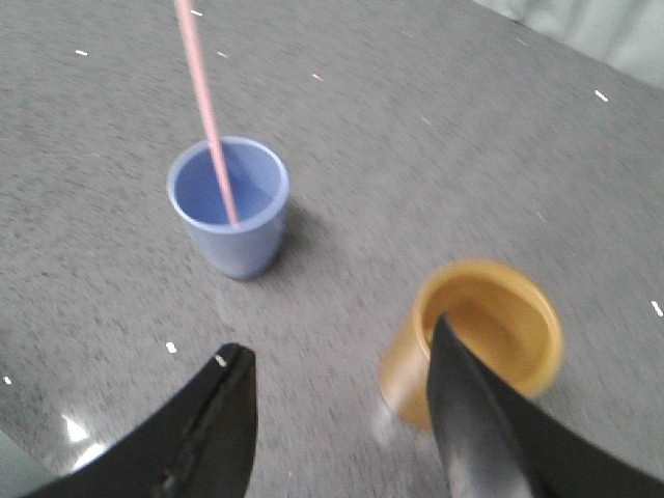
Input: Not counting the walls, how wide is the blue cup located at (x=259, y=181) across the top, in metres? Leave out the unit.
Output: 0.071
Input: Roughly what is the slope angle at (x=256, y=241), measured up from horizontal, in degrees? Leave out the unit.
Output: 83
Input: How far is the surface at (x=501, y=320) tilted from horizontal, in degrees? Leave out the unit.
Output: 86
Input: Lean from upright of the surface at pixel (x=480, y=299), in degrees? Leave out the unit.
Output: 1
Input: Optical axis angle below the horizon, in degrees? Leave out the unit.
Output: 62
